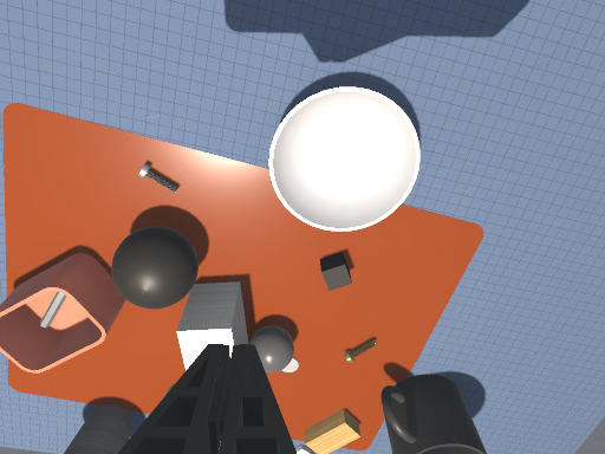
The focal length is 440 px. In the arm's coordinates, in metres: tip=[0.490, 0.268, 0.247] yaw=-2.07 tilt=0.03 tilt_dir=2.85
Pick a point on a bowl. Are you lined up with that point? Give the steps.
Bowl: at (344, 159)
Where the gripper would land: (269, 138)
Offset right in the picture ≈ 0.059 m
Offset up in the picture ≈ -0.014 m
Picture right, in the arm's axes = (cos(yaw), sin(yaw)) = (cos(-2.07), sin(-2.07)) = (-0.479, -0.878)
Picture up, in the arm's axes = (-sin(yaw), cos(yaw)) = (0.878, -0.479)
Move = offset right · picture right + offset up · picture up = 0.059 · (-0.479, -0.878) + (-0.014) · (0.878, -0.479) = (-0.041, -0.045) m
Goal = tip + move = (0.490, 0.268) + (-0.041, -0.045) = (0.449, 0.223) m
Length of the move = √((-0.041)² + (-0.045)²) = 0.061 m
Lined up (within 0.02 m)? 0.061 ≥ 0.02, so no
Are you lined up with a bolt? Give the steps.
Bolt: at (155, 177)
Where the gripper would land: (269, 138)
Offset right in the picture ≈ -0.091 m
Offset up in the picture ≈ -0.031 m
Picture right, in the arm's axes = (cos(yaw), sin(yaw)) = (cos(-2.07), sin(-2.07)) = (-0.479, -0.878)
Picture up, in the arm's axes = (-sin(yaw), cos(yaw)) = (0.878, -0.479)
Move = offset right · picture right + offset up · picture up = -0.091 · (-0.479, -0.878) + (-0.031) · (0.878, -0.479) = (0.016, 0.095) m
Goal = tip + move = (0.490, 0.268) + (0.016, 0.095) = (0.506, 0.363) m
Length of the move = √(0.016² + 0.095²) = 0.096 m
Lined up (within 0.02 m)? 0.096 ≥ 0.02, so no
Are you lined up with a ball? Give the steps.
Ball: at (155, 267)
Where the gripper would land: (269, 138)
Offset right in the picture ≈ -0.083 m
Offset up in the picture ≈ -0.082 m
Picture right, in the arm's axes = (cos(yaw), sin(yaw)) = (cos(-2.07), sin(-2.07)) = (-0.479, -0.878)
Picture up, in the arm's axes = (-sin(yaw), cos(yaw)) = (0.878, -0.479)
Move = offset right · picture right + offset up · picture up = -0.083 · (-0.479, -0.878) + (-0.082) · (0.878, -0.479) = (-0.032, 0.112) m
Goal = tip + move = (0.490, 0.268) + (-0.032, 0.112) = (0.458, 0.380) m
Length of the move = √((-0.032)² + 0.112²) = 0.116 m
Lined up (within 0.02 m)? 0.116 ≥ 0.02, so no
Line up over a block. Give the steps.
Block: at (336, 271)
Where the gripper would land: (269, 138)
Offset right in the picture ≈ 0.056 m
Offset up in the picture ≈ -0.109 m
Picture right, in the arm's axes = (cos(yaw), sin(yaw)) = (cos(-2.07), sin(-2.07)) = (-0.479, -0.878)
Picture up, in the arm's axes = (-sin(yaw), cos(yaw)) = (0.878, -0.479)
Move = offset right · picture right + offset up · picture up = 0.056 · (-0.479, -0.878) + (-0.109) · (0.878, -0.479) = (-0.123, 0.003) m
Goal = tip + move = (0.490, 0.268) + (-0.123, 0.003) = (0.367, 0.271) m
Length of the move = √((-0.123)² + 0.003²) = 0.123 m
Lined up to begin with (within 0.02 m)? 0.123 ≥ 0.02, so no
